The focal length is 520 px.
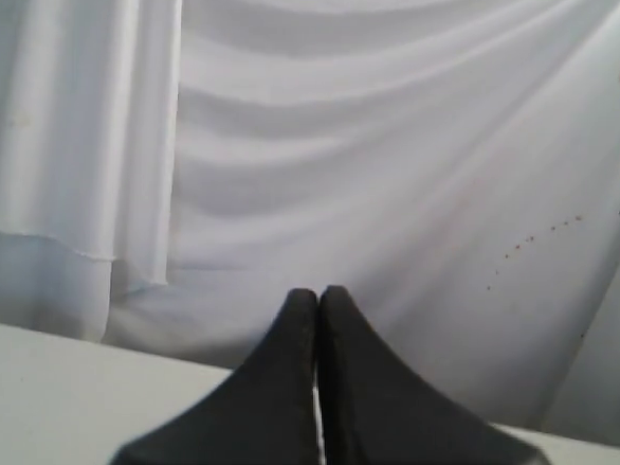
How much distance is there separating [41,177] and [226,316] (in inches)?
14.83

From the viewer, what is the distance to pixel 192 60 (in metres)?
0.793

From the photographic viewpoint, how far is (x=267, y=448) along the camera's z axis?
5.7 centimetres

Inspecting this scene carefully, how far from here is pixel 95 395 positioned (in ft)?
1.994

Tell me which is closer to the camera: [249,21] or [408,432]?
[408,432]

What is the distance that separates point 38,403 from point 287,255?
438mm

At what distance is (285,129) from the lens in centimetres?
83.0

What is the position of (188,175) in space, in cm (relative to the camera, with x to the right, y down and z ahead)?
(-20.0, -9.5, 85.9)

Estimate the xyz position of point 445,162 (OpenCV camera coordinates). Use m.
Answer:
(0.223, -0.115, 0.850)

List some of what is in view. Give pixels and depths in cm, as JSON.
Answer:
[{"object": "white draped curtain", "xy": [401, 167], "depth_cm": 85.4}, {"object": "white table", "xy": [61, 388], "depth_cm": 60.7}]

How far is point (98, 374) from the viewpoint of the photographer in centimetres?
64.8

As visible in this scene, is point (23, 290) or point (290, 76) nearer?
point (290, 76)

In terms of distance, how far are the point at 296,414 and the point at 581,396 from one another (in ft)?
3.349

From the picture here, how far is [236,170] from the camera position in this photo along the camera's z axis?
0.852m

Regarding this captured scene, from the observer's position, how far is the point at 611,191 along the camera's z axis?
2.786 feet

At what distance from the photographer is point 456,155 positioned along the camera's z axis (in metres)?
0.847

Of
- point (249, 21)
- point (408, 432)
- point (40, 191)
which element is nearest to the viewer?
point (408, 432)

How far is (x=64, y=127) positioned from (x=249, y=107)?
0.921 ft
